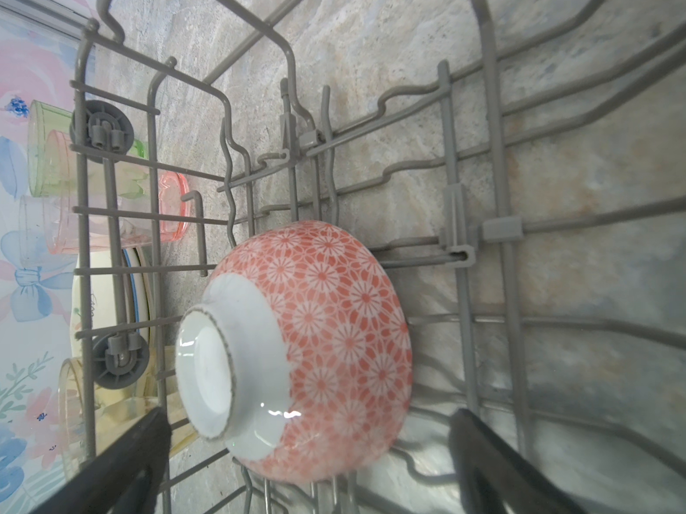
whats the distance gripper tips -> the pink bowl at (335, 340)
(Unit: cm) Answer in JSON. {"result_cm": 3}
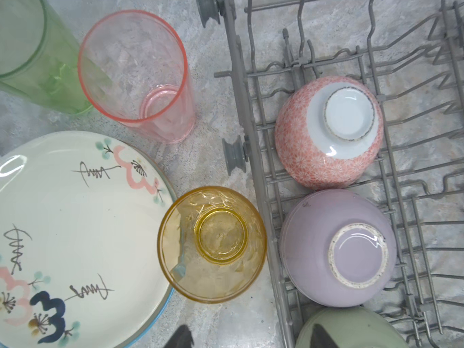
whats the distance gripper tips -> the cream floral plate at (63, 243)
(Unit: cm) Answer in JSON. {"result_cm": 23}
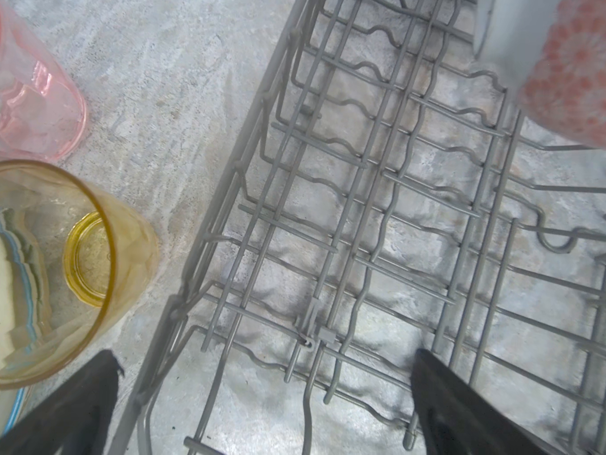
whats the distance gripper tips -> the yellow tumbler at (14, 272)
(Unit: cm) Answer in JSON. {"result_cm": 16}
